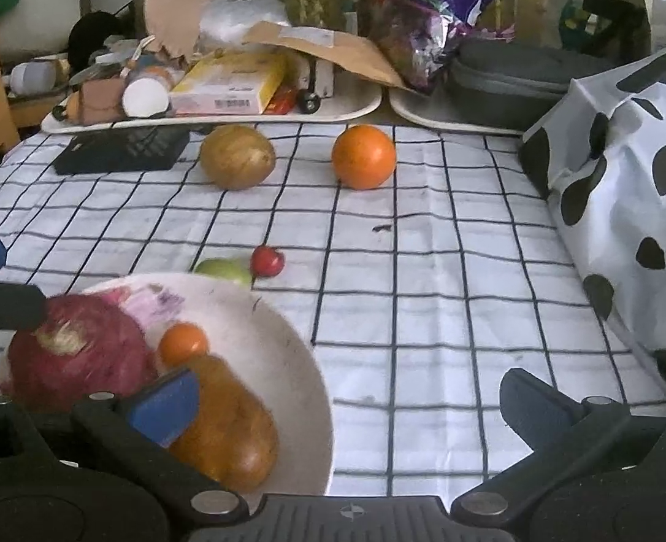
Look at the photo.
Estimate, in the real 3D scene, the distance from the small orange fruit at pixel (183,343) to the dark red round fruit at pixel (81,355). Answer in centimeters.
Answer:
6.5 cm.
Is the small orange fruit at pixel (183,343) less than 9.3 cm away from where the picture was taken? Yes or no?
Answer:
No.
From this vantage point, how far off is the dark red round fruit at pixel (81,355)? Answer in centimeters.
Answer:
17.4 cm.
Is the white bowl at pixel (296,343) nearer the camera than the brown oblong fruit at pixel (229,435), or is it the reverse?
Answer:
The brown oblong fruit.
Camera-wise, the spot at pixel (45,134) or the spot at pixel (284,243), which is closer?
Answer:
The spot at pixel (284,243).
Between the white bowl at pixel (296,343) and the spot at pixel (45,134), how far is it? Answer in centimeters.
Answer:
47.9 cm.
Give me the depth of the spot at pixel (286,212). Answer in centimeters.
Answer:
35.2 cm.
